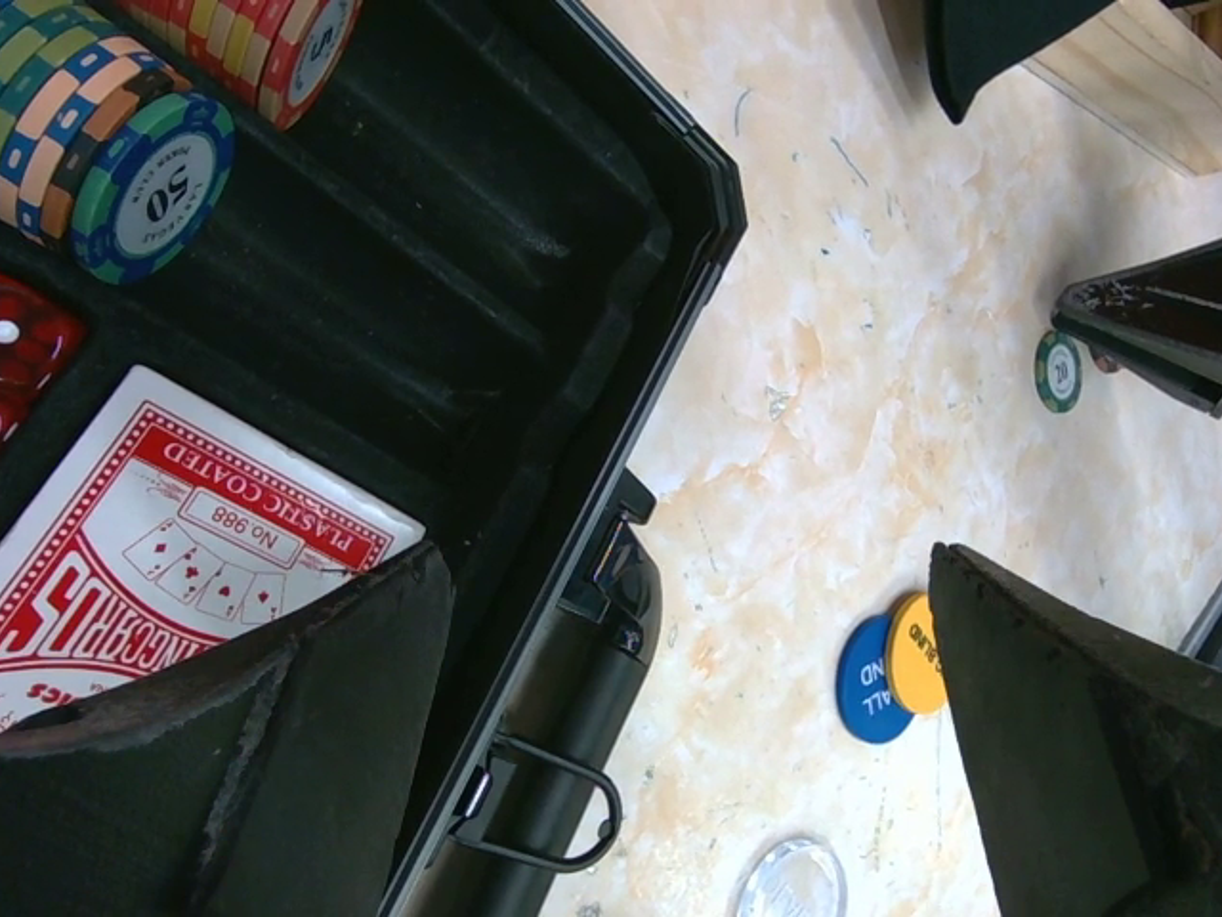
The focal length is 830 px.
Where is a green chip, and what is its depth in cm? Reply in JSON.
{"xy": [1058, 381], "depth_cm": 40.3}
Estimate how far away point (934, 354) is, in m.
0.344
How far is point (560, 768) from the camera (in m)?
0.209
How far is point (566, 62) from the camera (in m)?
0.192
